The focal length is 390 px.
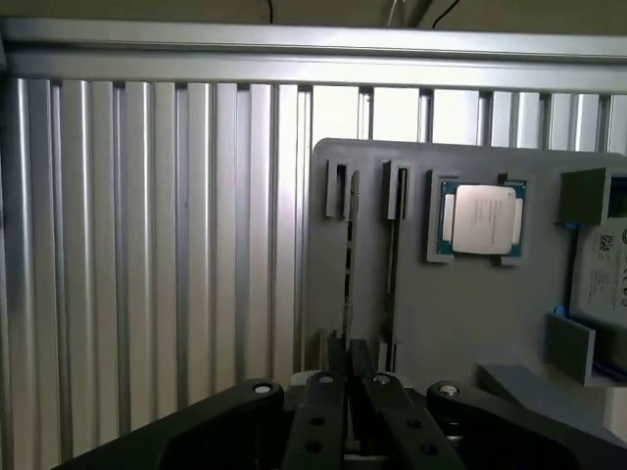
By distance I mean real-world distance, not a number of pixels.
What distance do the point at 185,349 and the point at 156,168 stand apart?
0.398 ft

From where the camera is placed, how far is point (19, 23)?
239 millimetres

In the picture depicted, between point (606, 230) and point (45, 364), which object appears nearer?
point (606, 230)

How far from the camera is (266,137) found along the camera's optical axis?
251 millimetres

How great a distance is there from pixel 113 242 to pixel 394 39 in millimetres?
226

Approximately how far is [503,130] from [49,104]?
29.6 cm

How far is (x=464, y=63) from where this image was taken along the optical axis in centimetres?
25.2

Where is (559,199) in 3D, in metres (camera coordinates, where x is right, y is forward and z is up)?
(0.160, 0.247, 0.026)

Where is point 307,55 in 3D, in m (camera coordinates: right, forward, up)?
(-0.004, 0.250, 0.120)

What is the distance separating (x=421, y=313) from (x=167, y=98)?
0.710 feet

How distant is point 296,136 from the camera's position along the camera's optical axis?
25.2cm

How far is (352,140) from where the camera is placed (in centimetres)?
24.4

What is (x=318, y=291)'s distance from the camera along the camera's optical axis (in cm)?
25.1

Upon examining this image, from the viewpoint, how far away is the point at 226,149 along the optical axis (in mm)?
251

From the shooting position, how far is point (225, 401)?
94mm

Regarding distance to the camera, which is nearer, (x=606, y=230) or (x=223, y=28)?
(x=606, y=230)

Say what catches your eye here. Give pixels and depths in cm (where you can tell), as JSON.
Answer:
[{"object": "grey holder", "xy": [460, 322], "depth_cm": 25.2}, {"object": "processor chip", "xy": [482, 220], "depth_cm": 23.4}, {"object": "ram", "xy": [347, 285]}]
